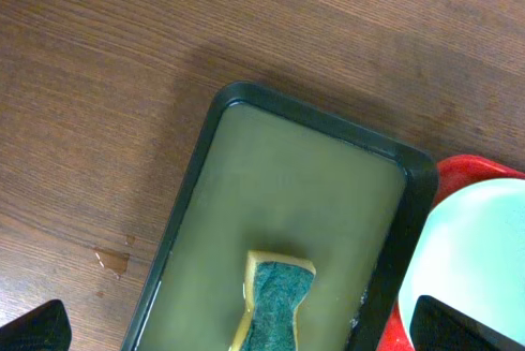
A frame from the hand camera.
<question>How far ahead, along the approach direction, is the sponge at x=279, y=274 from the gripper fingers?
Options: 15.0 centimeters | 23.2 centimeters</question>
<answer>15.0 centimeters</answer>
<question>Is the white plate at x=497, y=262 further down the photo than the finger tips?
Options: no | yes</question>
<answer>no</answer>
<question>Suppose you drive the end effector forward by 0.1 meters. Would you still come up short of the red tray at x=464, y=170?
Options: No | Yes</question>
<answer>Yes</answer>
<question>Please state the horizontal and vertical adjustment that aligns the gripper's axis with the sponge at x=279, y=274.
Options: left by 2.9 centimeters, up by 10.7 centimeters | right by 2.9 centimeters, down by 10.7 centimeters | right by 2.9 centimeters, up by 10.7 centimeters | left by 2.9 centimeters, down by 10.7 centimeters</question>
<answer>right by 2.9 centimeters, down by 10.7 centimeters</answer>
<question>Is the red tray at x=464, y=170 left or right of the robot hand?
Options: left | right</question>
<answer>right</answer>
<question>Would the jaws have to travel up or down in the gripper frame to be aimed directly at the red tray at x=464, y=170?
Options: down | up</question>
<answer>down</answer>
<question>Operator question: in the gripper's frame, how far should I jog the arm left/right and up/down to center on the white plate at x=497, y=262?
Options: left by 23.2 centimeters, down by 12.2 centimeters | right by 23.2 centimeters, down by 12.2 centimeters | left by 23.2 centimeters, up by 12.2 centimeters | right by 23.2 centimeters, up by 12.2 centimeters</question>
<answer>right by 23.2 centimeters, down by 12.2 centimeters</answer>
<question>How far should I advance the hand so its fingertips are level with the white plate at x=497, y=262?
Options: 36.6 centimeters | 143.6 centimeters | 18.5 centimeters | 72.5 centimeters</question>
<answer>18.5 centimeters</answer>
